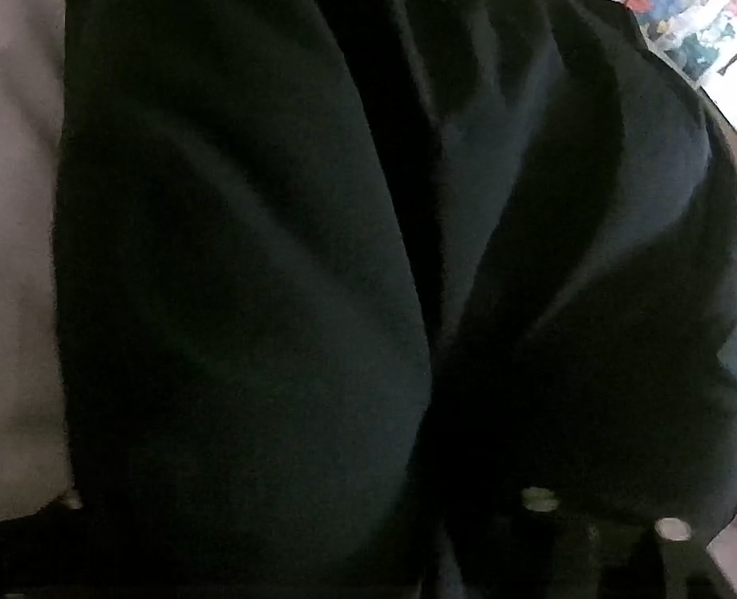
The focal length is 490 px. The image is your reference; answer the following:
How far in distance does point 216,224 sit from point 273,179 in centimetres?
1.3

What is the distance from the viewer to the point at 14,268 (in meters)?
0.09

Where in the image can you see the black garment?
(346, 231)

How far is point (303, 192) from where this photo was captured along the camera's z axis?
0.08 metres

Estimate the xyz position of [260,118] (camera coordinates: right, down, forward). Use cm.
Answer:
(-1.9, -3.2, 8.1)

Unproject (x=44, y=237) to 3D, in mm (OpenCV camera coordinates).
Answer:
(-78, -14, 100)

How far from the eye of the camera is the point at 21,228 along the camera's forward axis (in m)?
0.10

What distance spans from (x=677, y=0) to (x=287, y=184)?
26.40 inches

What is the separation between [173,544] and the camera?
0.07 m

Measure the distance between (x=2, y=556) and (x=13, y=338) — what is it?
1.99 inches

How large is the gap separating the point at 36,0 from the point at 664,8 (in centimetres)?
67.1

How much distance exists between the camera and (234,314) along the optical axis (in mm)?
76

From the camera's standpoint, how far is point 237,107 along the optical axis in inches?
3.15

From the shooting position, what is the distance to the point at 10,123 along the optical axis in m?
0.10

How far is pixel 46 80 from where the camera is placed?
0.357 ft
